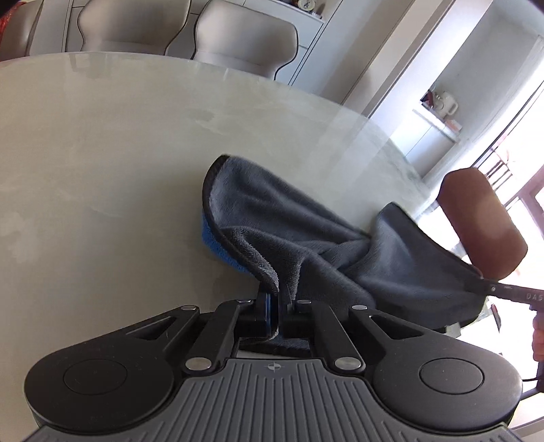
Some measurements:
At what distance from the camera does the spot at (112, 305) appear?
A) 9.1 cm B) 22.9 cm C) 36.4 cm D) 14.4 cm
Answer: D)
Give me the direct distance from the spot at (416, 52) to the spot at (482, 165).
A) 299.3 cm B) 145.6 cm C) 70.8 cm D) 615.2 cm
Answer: B)
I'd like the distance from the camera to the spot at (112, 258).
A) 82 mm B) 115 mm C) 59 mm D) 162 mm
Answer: D)
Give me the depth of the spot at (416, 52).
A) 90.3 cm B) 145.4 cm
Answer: A)
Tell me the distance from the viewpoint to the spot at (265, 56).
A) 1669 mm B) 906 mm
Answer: B)
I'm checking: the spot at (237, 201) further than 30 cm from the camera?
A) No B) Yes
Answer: A)
